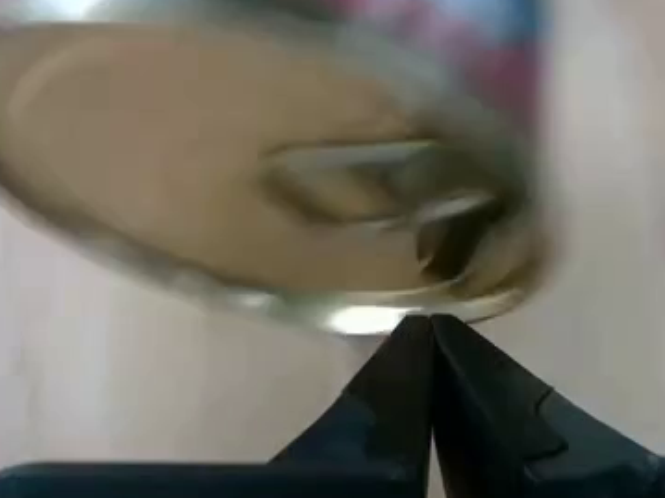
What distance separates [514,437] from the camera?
62 mm

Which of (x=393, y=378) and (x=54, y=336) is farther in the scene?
(x=54, y=336)

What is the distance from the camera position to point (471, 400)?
0.238ft

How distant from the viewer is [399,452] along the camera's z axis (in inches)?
2.36

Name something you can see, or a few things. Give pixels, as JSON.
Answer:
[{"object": "tilted salmon tin", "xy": [267, 163]}]

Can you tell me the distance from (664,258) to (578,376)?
3.8cm

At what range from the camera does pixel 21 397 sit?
121 mm

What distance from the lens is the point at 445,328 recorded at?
9.6 cm

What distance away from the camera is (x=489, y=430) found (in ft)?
0.214

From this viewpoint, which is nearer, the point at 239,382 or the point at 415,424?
the point at 415,424

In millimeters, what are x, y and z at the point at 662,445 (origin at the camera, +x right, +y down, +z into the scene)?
(73, 44, 127)

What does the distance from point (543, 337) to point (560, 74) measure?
0.231 ft

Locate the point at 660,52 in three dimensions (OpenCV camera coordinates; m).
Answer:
(0.091, -0.055, 0.158)

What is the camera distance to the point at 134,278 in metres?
0.129

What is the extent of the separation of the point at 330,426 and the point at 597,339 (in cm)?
9.1

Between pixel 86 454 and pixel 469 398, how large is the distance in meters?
0.081

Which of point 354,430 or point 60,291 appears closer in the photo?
point 354,430

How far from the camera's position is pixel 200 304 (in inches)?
5.05
